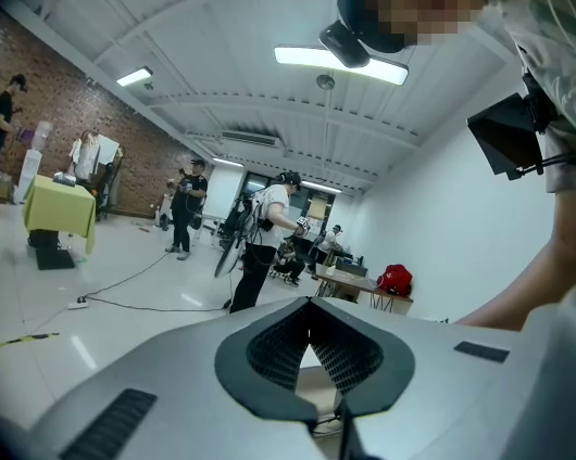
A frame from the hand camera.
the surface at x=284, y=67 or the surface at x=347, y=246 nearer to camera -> surface at x=284, y=67
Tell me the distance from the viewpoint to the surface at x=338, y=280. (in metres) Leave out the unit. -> 1.45
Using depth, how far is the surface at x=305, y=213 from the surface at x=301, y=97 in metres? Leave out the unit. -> 3.07
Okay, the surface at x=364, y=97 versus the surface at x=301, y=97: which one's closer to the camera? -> surface at x=364, y=97
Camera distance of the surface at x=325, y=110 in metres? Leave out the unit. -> 1.87
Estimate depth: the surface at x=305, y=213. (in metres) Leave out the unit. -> 4.65
